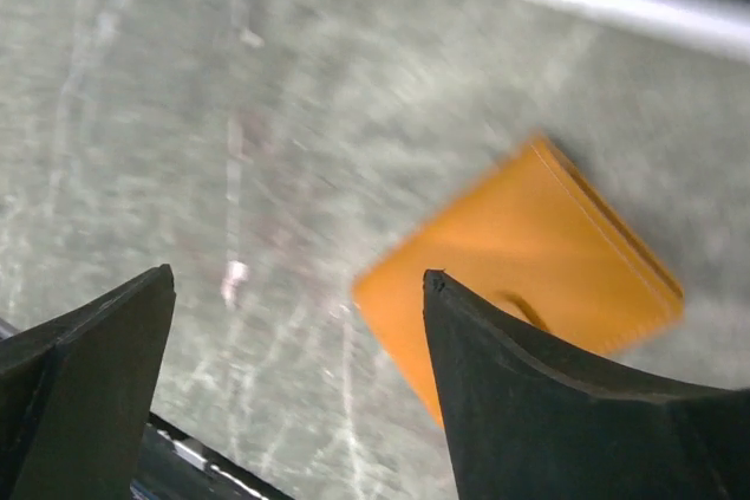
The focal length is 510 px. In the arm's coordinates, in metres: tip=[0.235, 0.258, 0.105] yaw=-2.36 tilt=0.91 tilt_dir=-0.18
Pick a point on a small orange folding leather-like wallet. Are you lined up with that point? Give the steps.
Small orange folding leather-like wallet: at (528, 239)
Going straight down, the gripper lands at: (411, 234)
Error right in the image: about 0.045 m
Error up in the image: about 0.004 m
Image right, in the arm's axes = (cos(yaw), sin(yaw)) = (cos(-2.36), sin(-2.36)) = (-0.710, -0.704)
Image up, in the arm's axes = (-sin(yaw), cos(yaw)) = (0.704, -0.710)
Move = error right * image right + error up * image up = 0.045 * (-0.710, -0.704) + 0.004 * (0.704, -0.710) = (-0.029, -0.035) m
Target = tip + move = (0.235, 0.258) + (-0.029, -0.035) = (0.206, 0.223) m
Length of the move = sqrt((-0.029)^2 + (-0.035)^2) = 0.045 m
Lined up (within 0.02 m)? 0.045 >= 0.02, so no
